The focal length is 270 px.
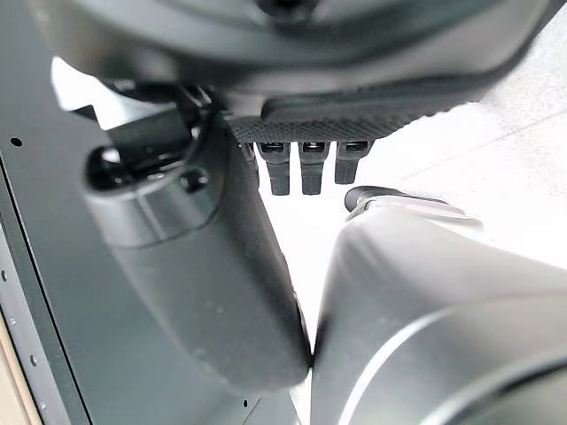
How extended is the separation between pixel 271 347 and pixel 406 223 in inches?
2.56

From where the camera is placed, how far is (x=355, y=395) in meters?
0.061

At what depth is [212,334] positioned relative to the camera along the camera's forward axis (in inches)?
2.76

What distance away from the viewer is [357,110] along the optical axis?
2.54 inches

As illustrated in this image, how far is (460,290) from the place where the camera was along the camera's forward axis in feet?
0.200

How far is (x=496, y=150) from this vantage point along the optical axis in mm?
508

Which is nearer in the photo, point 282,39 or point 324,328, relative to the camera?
point 282,39

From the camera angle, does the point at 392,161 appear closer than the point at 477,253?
No

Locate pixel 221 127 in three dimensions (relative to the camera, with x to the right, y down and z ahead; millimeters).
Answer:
(-14, -22, 62)

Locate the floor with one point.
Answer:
[513,114]

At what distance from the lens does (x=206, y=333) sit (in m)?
0.070

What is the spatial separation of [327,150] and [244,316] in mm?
81

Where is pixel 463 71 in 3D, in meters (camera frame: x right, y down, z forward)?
(0.038, -0.031, 0.054)

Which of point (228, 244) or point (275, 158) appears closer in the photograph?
point (228, 244)

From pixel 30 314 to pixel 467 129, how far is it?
0.727 m

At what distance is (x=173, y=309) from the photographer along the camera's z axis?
0.064 metres

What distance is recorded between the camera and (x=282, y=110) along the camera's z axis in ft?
0.212

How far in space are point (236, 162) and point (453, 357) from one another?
6.0 centimetres
